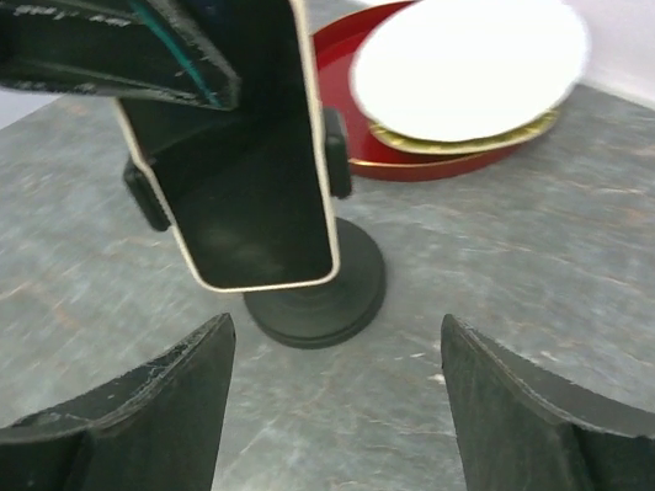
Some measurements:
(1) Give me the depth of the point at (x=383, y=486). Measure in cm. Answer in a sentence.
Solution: In camera coordinates, the point at (x=383, y=486) has a depth of 28.6 centimetres.
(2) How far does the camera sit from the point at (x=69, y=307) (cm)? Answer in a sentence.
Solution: In camera coordinates, the point at (x=69, y=307) has a depth of 41.4 centimetres.
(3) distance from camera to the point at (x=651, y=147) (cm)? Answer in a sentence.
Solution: Measured from the camera, the point at (x=651, y=147) is 42.4 centimetres away.
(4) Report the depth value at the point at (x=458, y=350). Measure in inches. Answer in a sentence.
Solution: The estimated depth of the point at (x=458, y=350) from the camera is 4.9 inches.
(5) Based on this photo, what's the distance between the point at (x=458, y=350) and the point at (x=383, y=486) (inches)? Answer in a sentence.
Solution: The distance separating the point at (x=458, y=350) and the point at (x=383, y=486) is roughly 7.9 inches.
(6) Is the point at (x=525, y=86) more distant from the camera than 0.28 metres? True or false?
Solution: True.
